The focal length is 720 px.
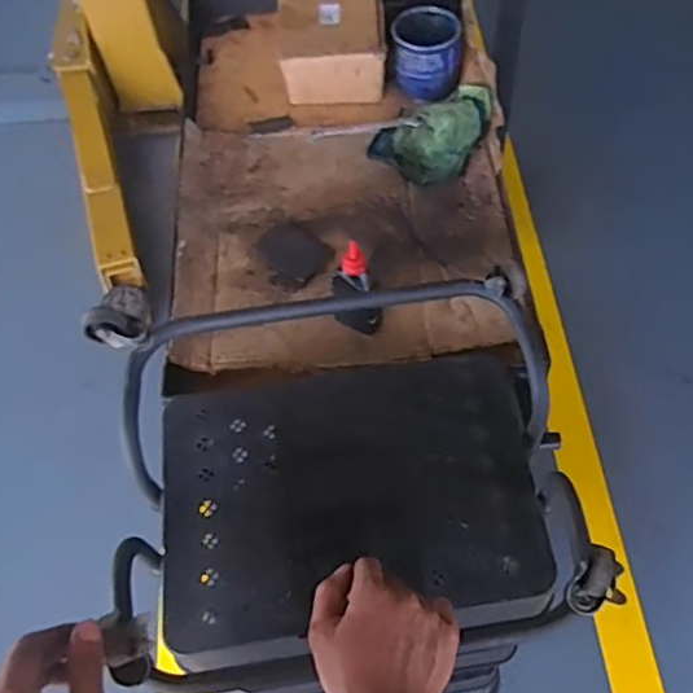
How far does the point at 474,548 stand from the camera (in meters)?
0.66

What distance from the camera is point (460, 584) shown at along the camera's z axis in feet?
2.12

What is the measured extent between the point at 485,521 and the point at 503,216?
483mm

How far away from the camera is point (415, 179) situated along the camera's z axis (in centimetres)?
105.6

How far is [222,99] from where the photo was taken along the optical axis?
1212 mm

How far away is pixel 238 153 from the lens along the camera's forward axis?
44.47 inches

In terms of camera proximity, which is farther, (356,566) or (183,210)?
(183,210)

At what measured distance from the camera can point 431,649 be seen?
20.75 inches

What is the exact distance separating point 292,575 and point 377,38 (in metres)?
0.84

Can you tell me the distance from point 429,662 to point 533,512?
0.21 metres

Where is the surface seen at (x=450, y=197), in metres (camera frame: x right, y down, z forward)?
(0.150, -0.207, 1.031)

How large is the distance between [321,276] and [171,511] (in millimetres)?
376

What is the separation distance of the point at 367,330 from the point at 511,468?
284 mm

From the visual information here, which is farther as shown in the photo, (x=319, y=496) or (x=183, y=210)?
(x=183, y=210)

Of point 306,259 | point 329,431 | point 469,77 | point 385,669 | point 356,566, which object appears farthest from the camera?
point 469,77

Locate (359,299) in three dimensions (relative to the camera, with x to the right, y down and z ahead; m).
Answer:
(0.016, -0.046, 0.758)

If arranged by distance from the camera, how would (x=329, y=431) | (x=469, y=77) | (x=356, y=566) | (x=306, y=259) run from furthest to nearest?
(x=469, y=77)
(x=306, y=259)
(x=329, y=431)
(x=356, y=566)

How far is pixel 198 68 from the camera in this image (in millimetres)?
1255

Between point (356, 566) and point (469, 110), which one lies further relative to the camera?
point (469, 110)

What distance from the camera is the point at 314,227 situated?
1022 mm

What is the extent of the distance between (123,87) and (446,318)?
6.424 ft

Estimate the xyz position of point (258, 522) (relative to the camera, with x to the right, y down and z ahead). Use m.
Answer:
(-0.084, 0.175, 0.704)

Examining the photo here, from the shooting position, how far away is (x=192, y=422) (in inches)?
29.96
